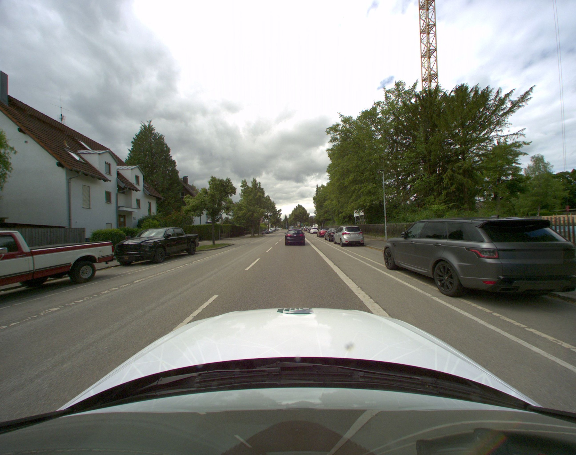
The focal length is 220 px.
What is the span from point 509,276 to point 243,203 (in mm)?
39407

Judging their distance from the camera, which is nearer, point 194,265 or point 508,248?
point 508,248

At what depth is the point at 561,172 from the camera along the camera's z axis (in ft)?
261

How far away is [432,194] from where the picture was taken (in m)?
16.0

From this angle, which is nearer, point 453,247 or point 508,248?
point 508,248

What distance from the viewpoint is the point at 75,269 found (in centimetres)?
711

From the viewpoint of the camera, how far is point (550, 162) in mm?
56822

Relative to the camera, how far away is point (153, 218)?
21838mm

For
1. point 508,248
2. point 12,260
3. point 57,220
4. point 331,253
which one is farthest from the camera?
point 57,220

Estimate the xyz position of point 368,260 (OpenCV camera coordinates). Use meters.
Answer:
(3.37, 1.51, 9.51)

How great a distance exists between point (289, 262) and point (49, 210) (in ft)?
54.4

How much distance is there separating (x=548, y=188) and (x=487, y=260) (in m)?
83.0

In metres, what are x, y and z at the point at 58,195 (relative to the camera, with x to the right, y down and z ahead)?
(-15.38, -1.97, 14.17)

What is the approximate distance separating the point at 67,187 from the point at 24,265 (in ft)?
40.1

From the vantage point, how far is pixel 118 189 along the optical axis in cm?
2047

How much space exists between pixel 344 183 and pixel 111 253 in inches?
902

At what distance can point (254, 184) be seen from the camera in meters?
40.1

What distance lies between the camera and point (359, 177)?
2162 cm

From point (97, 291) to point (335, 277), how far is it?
6745 mm

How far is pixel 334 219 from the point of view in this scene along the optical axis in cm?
4659

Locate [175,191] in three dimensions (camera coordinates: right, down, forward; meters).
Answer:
(-17.72, -5.17, 32.82)

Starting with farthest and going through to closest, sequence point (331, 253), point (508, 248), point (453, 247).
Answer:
1. point (331, 253)
2. point (453, 247)
3. point (508, 248)

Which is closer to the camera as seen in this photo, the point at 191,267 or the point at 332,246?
the point at 191,267
